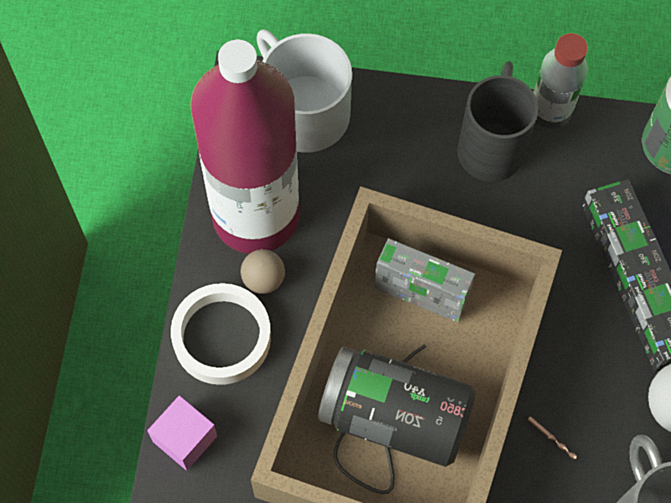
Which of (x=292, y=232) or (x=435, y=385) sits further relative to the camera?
(x=292, y=232)

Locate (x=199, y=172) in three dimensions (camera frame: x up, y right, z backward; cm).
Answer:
(8.1, -13.9, -134.6)

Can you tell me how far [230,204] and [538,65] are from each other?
105.6 centimetres

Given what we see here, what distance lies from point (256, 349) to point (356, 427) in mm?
133

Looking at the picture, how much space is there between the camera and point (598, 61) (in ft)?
7.033

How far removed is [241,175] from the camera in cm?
114.3

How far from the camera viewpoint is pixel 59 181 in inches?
70.72

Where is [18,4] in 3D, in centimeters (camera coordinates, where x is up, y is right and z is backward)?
(40.8, -52.3, -217.4)

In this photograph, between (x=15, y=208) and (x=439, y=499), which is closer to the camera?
(x=439, y=499)

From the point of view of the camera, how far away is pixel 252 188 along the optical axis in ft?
3.831

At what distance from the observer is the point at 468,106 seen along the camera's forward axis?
49.83 inches

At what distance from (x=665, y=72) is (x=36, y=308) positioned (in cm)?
107.4

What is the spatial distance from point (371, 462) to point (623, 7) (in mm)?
1211

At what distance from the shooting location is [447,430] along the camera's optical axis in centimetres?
116.4

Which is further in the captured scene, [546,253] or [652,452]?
[546,253]

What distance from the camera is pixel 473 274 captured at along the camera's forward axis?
1.230m

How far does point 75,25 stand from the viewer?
2.160 metres

